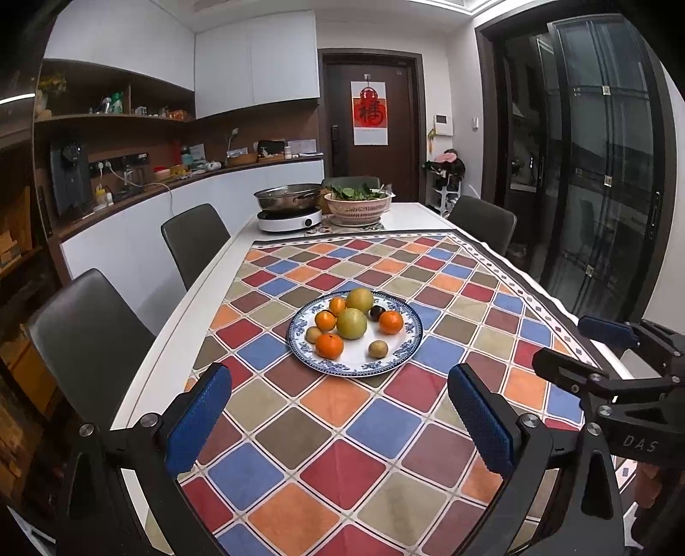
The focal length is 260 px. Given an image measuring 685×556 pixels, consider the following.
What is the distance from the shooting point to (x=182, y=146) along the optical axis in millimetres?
1816

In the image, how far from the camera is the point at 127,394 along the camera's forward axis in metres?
0.299

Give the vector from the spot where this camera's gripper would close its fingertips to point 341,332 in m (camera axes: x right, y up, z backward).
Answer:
(0.002, -0.031, -0.274)

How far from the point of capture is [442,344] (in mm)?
392

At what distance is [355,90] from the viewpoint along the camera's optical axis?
1.951 m

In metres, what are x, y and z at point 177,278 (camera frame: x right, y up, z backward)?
(-0.893, 0.067, -1.254)

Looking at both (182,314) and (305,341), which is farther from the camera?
(182,314)

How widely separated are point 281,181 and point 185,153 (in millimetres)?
1015

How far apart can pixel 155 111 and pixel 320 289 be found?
2.072 metres

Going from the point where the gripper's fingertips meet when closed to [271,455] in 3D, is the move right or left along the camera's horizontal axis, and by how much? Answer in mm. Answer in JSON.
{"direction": "left", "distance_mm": 77}

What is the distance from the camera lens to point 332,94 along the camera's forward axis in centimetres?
196.1

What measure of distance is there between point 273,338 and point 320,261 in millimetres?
313

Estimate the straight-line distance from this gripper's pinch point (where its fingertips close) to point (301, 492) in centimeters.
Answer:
19.2

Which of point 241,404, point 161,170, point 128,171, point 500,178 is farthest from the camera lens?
point 500,178

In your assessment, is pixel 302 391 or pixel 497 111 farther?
pixel 497 111

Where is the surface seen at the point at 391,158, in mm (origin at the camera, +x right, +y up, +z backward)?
(507, 1288, -2308)

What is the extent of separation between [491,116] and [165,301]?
8.110 feet

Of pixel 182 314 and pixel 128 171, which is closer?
pixel 182 314

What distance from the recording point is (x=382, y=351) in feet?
1.193

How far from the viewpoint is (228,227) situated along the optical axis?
6.619ft

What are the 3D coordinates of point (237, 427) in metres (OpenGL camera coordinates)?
(-0.127, -0.170, -0.277)

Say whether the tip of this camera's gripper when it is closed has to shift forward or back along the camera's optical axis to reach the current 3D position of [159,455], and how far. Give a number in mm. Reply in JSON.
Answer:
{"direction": "back", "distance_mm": 80}

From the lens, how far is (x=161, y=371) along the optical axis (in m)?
0.353

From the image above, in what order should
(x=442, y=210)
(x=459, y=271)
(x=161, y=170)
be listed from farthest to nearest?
1. (x=442, y=210)
2. (x=161, y=170)
3. (x=459, y=271)

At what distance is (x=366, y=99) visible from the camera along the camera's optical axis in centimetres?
199.7

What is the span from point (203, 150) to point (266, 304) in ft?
7.156

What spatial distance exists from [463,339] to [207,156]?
244.8 centimetres
